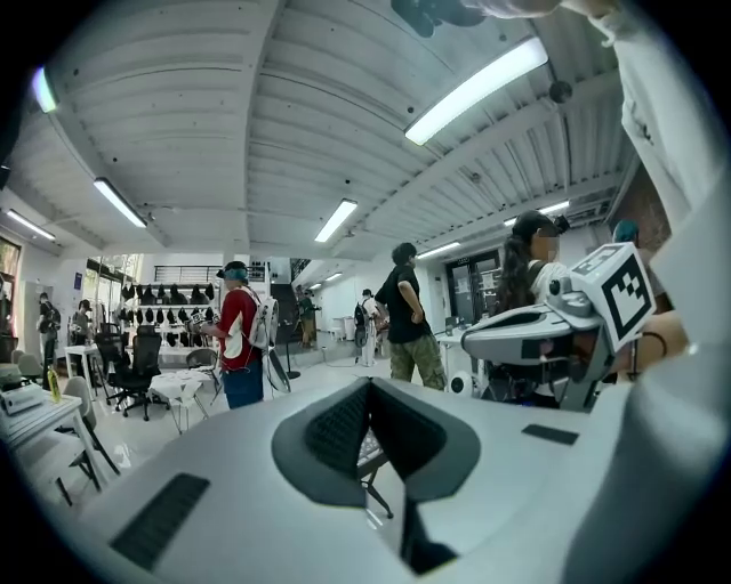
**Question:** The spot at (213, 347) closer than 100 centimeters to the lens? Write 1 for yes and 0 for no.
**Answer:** 0

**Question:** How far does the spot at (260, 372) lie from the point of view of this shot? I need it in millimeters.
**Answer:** approximately 1189 millimeters

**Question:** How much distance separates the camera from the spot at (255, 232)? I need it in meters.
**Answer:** approximately 3.010 meters

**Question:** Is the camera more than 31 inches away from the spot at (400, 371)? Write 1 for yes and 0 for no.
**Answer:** 1

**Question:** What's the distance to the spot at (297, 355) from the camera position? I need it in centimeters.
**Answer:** approximately 354.6 centimeters

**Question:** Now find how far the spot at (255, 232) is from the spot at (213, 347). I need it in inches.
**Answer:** approximately 94.7 inches

